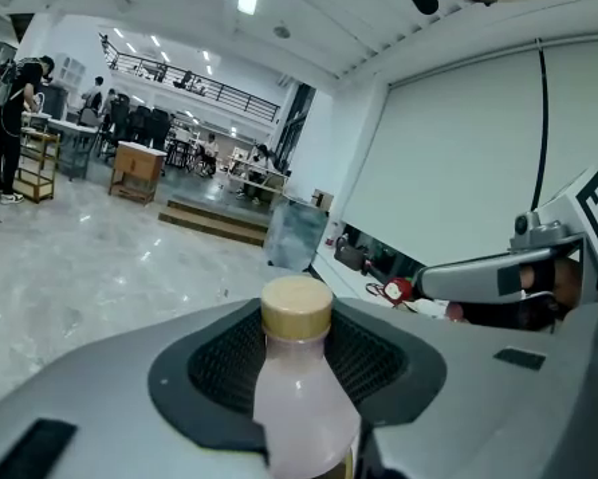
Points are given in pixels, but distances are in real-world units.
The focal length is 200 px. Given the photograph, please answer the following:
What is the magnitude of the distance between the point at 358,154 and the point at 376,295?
149.9 cm

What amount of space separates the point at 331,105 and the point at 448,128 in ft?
6.863

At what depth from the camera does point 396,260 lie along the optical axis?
65.90 inches

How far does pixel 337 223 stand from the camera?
2312 millimetres

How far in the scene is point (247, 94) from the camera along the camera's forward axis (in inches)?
141.00

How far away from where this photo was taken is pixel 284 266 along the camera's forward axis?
7.651 ft

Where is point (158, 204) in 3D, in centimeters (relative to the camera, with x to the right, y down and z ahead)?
(-201.0, -43.7, 252.0)

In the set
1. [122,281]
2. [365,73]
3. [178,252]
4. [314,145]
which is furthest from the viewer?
[314,145]

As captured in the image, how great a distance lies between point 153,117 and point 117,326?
10.313ft

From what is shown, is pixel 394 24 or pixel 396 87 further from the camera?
pixel 396 87

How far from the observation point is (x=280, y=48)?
2.145m

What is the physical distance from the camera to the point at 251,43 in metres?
2.018

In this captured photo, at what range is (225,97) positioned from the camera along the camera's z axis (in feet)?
11.614

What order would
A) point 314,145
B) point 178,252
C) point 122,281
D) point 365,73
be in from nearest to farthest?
point 122,281 → point 178,252 → point 365,73 → point 314,145

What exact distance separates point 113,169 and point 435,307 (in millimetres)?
3491

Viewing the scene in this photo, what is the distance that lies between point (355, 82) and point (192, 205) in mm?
2862

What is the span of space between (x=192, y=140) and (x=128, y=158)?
234.3 centimetres

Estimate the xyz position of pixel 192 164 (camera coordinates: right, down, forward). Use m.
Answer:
(-2.537, -1.713, 4.209)

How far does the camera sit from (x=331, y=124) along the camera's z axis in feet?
8.813

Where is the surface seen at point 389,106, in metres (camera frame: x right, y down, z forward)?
(1.059, -1.467, 1.889)

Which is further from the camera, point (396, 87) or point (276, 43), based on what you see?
point (276, 43)

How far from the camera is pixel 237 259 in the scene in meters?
2.104
